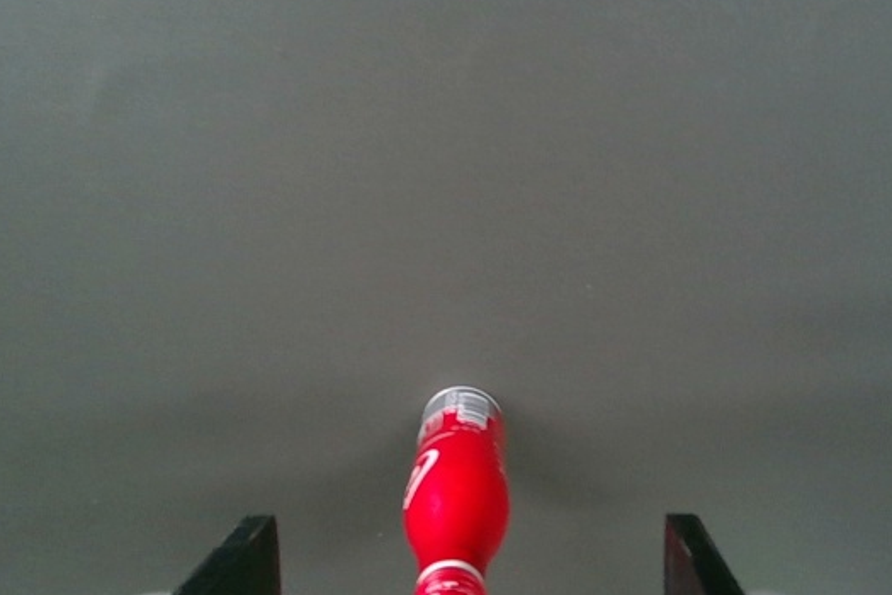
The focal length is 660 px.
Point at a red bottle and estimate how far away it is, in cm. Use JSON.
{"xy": [457, 495], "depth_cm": 30.3}
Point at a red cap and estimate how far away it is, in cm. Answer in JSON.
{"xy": [451, 590], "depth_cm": 25.0}
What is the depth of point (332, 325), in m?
0.400
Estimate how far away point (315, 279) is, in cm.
39.3
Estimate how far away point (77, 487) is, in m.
0.415
